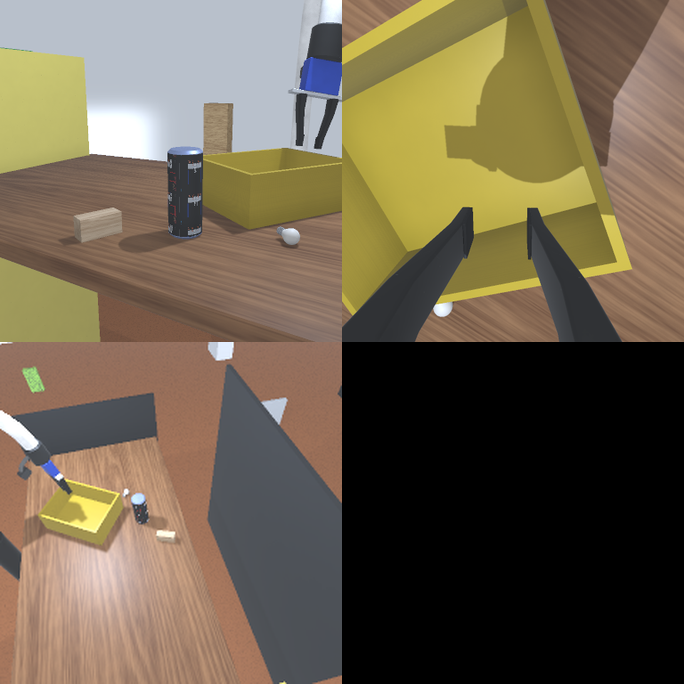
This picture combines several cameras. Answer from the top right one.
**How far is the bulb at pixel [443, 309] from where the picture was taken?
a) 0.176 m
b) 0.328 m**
b)

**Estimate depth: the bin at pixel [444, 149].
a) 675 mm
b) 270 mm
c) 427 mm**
b)

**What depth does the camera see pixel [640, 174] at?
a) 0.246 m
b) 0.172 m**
a)

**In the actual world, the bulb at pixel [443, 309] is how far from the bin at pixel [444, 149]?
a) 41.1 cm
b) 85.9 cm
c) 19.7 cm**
c)

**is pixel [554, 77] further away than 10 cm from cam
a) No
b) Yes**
b)

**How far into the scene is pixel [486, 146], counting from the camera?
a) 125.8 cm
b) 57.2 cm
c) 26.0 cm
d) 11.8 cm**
c)

